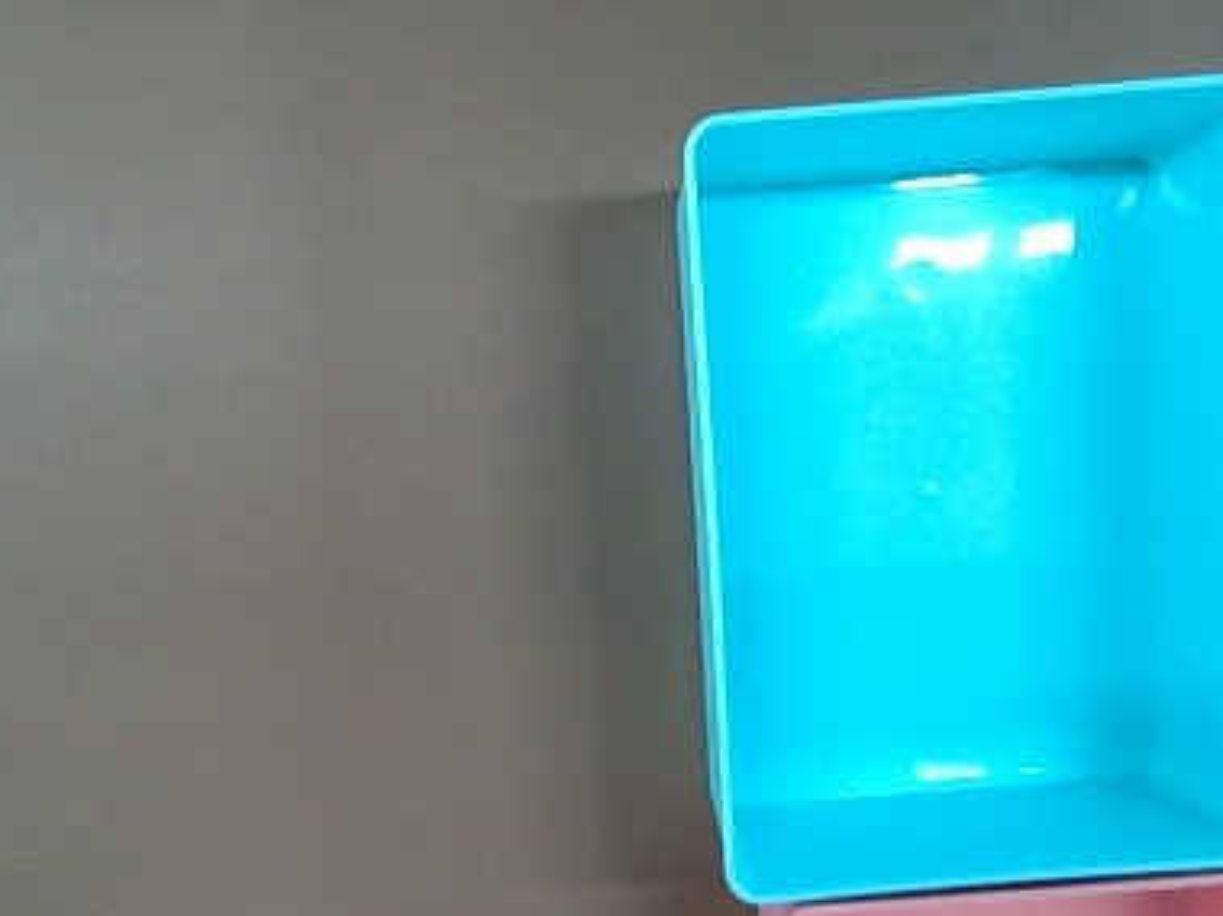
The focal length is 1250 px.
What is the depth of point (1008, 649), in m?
0.607
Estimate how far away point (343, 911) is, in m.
0.627
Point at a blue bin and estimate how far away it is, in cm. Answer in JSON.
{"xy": [995, 320], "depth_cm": 58.8}
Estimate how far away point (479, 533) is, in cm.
60.4
